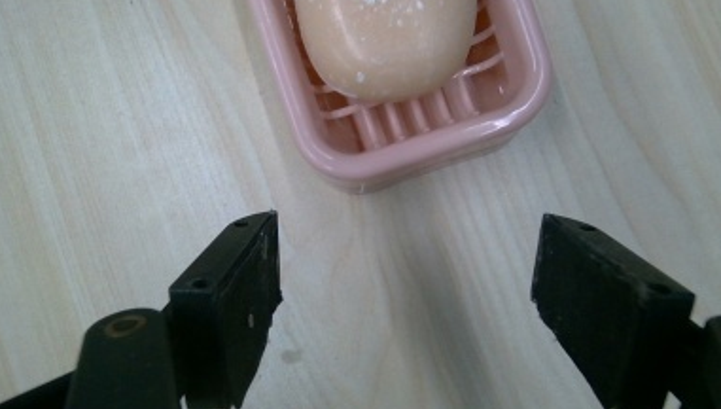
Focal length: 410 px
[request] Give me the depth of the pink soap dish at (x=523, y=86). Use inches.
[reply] 4.8 inches or so.
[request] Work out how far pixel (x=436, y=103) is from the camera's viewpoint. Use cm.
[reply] 13.4 centimeters, roughly.
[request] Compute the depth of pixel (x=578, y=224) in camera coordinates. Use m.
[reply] The depth is 0.087 meters.
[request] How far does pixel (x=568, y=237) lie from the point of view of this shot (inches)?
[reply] It's roughly 3.2 inches from the lens.
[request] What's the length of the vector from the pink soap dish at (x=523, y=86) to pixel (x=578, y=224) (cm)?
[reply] ~5.4 centimeters
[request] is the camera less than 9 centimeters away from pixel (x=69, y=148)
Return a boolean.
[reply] False
